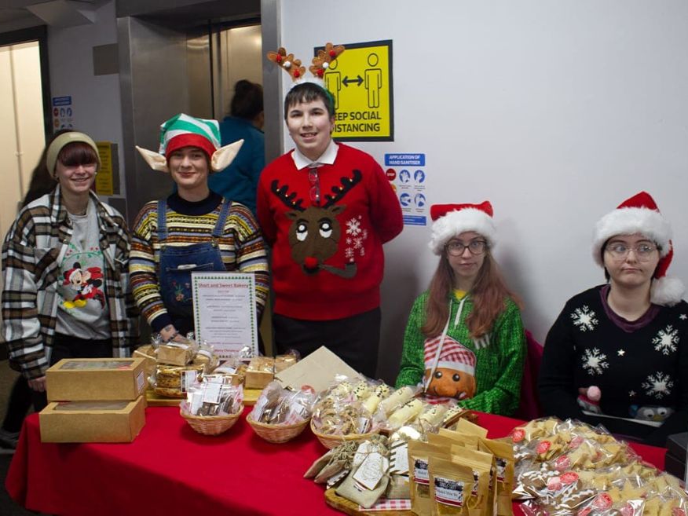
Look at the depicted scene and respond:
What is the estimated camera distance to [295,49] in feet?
11.8

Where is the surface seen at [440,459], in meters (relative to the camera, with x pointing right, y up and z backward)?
(0.20, -0.42, -1.44)

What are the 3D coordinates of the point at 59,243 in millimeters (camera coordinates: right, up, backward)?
(-1126, 56, -2790)

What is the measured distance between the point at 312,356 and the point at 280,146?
1.64m

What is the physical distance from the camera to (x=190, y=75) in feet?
14.4

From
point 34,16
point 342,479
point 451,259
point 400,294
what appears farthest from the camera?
point 34,16

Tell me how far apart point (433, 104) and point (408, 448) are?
203cm

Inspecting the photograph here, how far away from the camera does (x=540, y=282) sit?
2.97m

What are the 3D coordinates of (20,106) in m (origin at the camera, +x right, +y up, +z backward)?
(-2.55, 1.20, -5.57)

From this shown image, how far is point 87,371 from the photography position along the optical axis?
208 cm

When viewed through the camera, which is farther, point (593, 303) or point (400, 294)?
point (400, 294)

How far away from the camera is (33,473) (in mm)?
2120

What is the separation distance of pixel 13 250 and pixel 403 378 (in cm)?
158

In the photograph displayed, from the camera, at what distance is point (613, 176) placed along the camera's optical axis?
271 cm

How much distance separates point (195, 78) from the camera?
438cm

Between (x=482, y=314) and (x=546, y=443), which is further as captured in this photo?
(x=482, y=314)

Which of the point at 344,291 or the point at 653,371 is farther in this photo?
the point at 344,291

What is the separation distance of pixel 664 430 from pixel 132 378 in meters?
1.64

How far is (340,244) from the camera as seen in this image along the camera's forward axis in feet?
9.21

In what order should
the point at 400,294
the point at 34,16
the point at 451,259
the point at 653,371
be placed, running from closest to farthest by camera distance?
the point at 653,371 → the point at 451,259 → the point at 400,294 → the point at 34,16

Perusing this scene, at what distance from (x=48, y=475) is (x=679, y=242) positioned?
2344mm

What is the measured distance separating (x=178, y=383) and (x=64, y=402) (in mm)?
343

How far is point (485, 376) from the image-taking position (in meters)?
2.53
